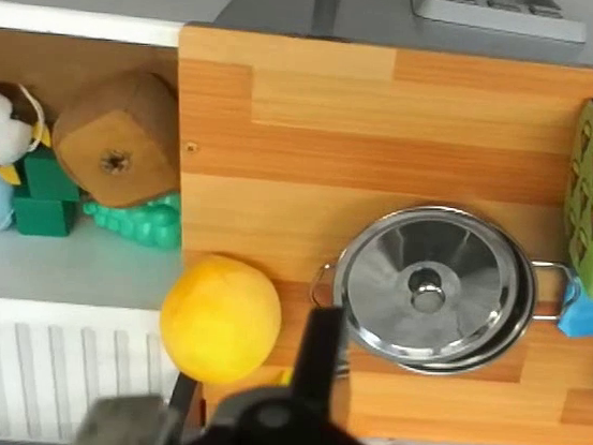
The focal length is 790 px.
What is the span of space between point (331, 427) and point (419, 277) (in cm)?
30.4

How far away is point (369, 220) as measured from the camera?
1.403 ft

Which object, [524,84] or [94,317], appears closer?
[524,84]

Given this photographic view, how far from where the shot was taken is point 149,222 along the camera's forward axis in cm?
49.6

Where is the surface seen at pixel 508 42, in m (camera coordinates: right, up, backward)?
(0.112, 0.096, -0.409)

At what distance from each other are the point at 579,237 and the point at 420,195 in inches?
3.44

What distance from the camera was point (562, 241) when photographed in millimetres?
418

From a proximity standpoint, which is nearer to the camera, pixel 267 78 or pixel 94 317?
pixel 267 78

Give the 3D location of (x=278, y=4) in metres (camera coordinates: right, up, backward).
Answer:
(-0.008, 0.118, -0.442)

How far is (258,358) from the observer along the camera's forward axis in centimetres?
41.7

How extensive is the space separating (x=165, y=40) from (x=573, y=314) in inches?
10.08

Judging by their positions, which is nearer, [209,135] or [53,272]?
[209,135]

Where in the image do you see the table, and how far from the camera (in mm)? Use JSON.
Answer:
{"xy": [355, 133], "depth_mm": 406}

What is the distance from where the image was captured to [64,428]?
0.518 metres

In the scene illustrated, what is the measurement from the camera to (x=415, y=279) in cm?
40.7

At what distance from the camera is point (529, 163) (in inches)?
15.80

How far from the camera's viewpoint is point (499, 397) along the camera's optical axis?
0.464 meters

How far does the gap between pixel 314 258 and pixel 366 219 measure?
0.122ft
